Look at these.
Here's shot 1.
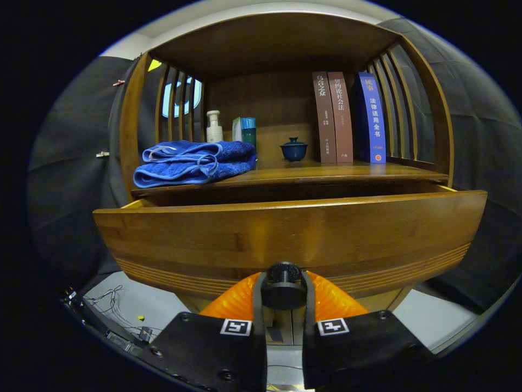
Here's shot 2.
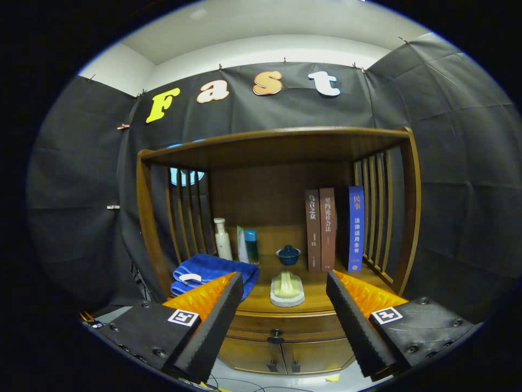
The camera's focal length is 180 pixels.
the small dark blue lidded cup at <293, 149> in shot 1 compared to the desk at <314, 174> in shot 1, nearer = the desk
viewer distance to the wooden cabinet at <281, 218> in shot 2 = 0.615 meters
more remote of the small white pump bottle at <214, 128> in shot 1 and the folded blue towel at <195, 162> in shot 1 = the small white pump bottle
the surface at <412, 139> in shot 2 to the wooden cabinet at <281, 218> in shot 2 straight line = 0.490 meters
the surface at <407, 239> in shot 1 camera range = 0.118 meters
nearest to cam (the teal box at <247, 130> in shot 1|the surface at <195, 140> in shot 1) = the teal box at <247, 130> in shot 1
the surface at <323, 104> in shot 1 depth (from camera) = 0.331 meters
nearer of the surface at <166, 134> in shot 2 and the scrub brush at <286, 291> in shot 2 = the scrub brush at <286, 291> in shot 2
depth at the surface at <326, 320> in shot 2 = 0.260 meters
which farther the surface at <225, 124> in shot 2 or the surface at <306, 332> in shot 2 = the surface at <225, 124> in shot 2
